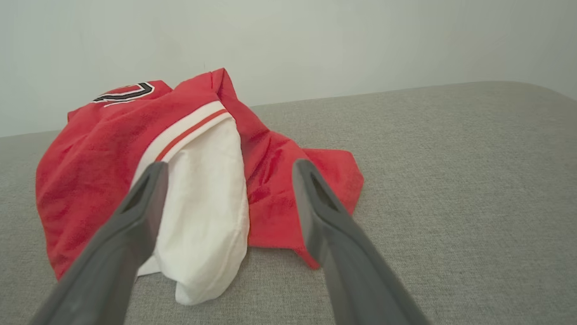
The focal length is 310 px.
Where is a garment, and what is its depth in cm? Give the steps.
Location: (186, 126)
Edge pixels: (176, 88), (222, 292)
Apparent size = √((222 − 176)² + (292 − 88)²) = 209 px
Real size ≈ 14.8 cm
Distance = focal length × real size ÷ apparent size = 310 × 14.8 ÷ 209 = 22.0 cm
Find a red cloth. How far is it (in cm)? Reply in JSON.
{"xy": [92, 160], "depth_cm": 20.4}
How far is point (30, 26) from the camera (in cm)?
61.5
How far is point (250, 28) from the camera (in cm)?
57.8
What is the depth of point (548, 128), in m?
0.305
